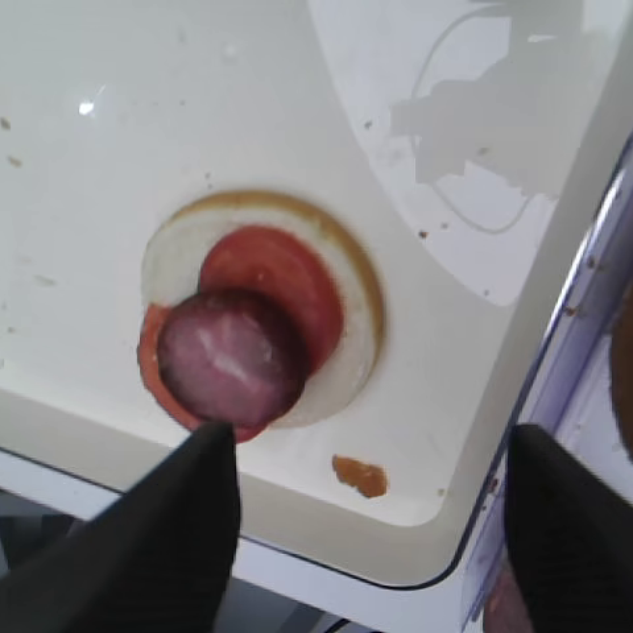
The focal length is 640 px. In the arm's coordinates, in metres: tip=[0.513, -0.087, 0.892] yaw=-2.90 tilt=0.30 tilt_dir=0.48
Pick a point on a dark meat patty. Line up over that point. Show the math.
Dark meat patty: at (231, 360)
Spot straight below the gripper: (466, 253)
Error right in the image ≈ -0.069 m
Error up in the image ≈ -0.029 m
Image right, in the arm's axes = (cos(yaw), sin(yaw)) = (cos(-2.90), sin(-2.90)) = (-0.971, -0.239)
Image up, in the arm's axes = (-sin(yaw), cos(yaw)) = (0.239, -0.971)
Move = error right × image right + error up × image up = -0.069 × (-0.971, -0.239) + (-0.029) × (0.239, -0.971) = (0.060, 0.045) m
Target = tip + move = (0.513, -0.087) + (0.060, 0.045) = (0.573, -0.042) m
Distance to move = √(0.060² + 0.045²) = 0.075 m
Lined up to begin with (within 0.02 m)? 0.075 ≥ 0.02, so no
